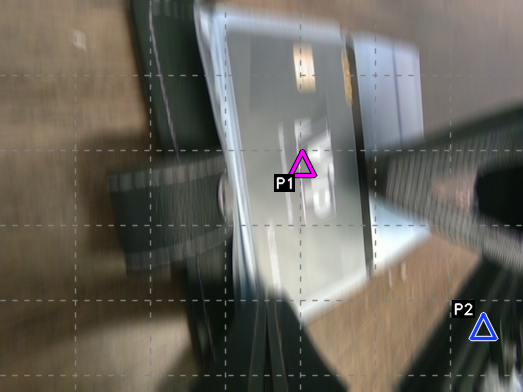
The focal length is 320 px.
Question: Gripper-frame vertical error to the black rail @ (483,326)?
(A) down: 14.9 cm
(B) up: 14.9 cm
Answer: (A) down: 14.9 cm

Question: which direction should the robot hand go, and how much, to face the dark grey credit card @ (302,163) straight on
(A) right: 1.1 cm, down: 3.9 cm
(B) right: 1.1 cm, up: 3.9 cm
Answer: (B) right: 1.1 cm, up: 3.9 cm

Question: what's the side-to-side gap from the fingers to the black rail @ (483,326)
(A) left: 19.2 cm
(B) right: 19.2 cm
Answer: (B) right: 19.2 cm

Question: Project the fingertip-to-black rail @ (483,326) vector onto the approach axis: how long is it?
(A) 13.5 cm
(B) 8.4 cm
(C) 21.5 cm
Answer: (A) 13.5 cm

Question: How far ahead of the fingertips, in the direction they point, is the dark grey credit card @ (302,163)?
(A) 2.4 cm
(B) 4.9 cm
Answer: (A) 2.4 cm

